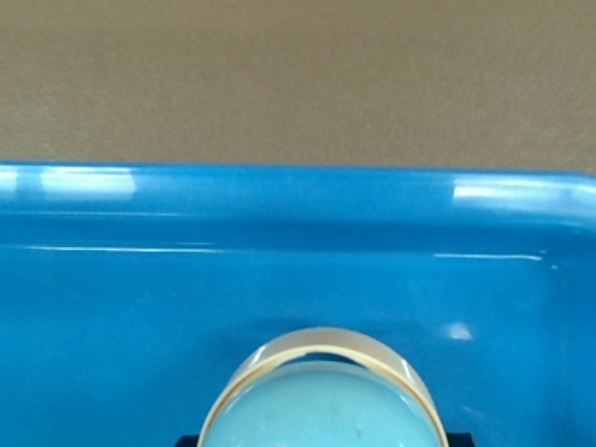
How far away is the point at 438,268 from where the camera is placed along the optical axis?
0.563ft

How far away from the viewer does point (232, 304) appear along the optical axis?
17.9 centimetres

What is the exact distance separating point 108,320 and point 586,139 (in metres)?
0.158

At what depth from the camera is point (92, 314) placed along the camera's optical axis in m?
0.184

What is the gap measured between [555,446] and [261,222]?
0.376ft

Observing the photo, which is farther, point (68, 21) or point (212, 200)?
point (68, 21)

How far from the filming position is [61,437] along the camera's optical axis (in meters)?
0.187

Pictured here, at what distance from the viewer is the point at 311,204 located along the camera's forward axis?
0.480 ft

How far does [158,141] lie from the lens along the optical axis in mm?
183

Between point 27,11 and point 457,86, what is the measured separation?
0.133 meters

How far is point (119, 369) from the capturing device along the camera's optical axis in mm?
184

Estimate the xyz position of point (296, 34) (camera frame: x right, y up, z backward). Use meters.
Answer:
(0.000, 0.057, -0.177)

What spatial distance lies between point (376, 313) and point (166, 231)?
2.61 inches

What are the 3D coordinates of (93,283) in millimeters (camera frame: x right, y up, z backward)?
(-63, -19, -184)

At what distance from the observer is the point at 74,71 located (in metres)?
0.185

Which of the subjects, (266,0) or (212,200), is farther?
(266,0)

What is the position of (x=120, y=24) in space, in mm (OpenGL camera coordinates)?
(-53, 60, -183)

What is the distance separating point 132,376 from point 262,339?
0.140 ft

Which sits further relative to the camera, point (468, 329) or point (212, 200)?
point (468, 329)

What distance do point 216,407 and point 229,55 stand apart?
10.4 centimetres

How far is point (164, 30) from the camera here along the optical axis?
18.1cm
